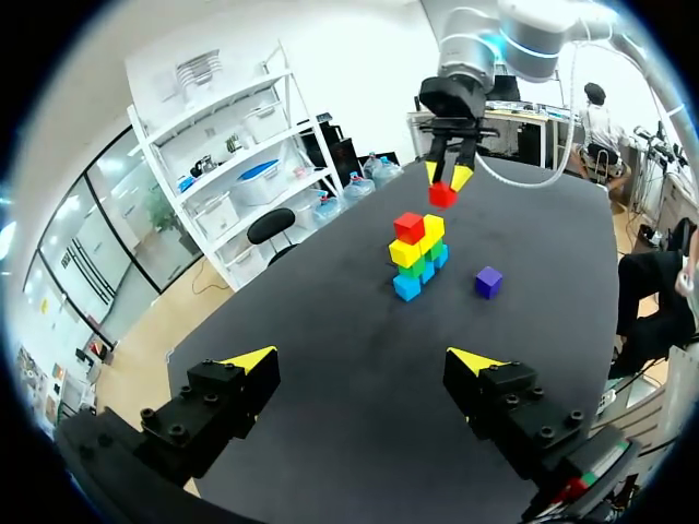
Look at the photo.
- Estimate the distance between the camera and the purple cube @ (486, 282).
- The purple cube @ (486, 282) sits about 0.29 m away.
- Figure out whether point (341, 93) or point (258, 145) is nearer the camera.
- I'd say point (258, 145).
- Checking: how far is point (498, 132) from my camera right now?
- I'd estimate 0.23 m.
